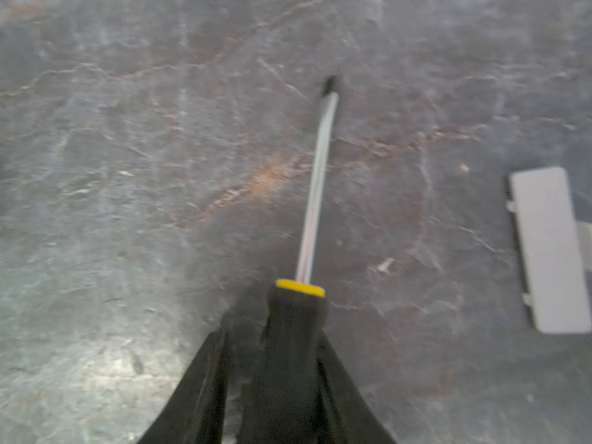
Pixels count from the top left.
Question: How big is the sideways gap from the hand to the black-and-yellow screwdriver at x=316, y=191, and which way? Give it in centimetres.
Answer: That's 1.9 centimetres to the right.

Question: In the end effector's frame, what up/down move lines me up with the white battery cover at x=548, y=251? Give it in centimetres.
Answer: It's 2.7 centimetres up.

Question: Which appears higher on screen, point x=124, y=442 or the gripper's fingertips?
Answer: The gripper's fingertips are higher in the picture.

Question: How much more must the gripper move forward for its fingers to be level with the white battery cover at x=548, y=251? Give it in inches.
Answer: The white battery cover at x=548, y=251 is 0.8 inches ahead.

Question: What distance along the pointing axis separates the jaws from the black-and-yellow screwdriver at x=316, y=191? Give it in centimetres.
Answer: Approx. 3.0 centimetres.

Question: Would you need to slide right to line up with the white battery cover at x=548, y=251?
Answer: Yes

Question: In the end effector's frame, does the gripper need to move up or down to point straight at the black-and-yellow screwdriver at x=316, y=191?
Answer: You'd move up.

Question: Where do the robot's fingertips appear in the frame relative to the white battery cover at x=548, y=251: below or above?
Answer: In the frame, the robot's fingertips are below the white battery cover at x=548, y=251.

